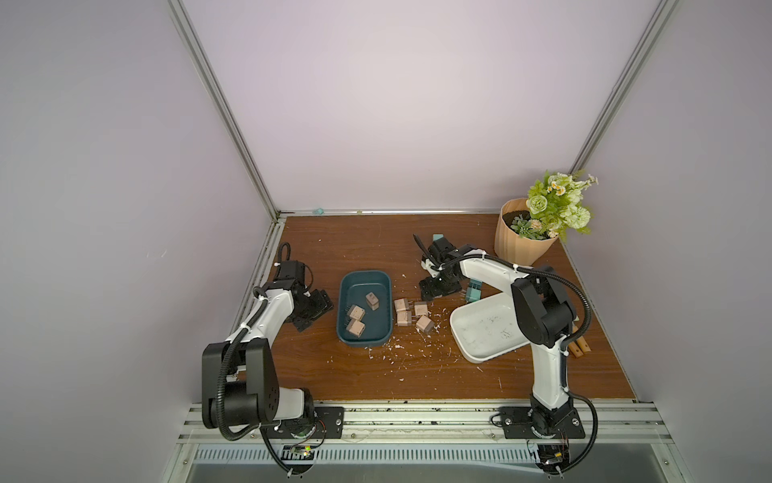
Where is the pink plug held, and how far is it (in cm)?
(356, 311), 91.6 cm
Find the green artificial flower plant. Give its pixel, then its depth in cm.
(553, 204), 87.1 cm
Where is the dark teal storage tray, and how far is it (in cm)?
(355, 286), 99.5 cm
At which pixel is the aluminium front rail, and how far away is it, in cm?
(621, 423), 75.7 cm
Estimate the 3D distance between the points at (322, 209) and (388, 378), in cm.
76.5
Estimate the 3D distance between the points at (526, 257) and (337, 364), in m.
0.691
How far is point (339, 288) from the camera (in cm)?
93.1
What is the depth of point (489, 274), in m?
0.642
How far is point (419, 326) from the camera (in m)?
0.894
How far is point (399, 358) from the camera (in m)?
0.852
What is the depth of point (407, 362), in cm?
84.7
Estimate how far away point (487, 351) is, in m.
0.869
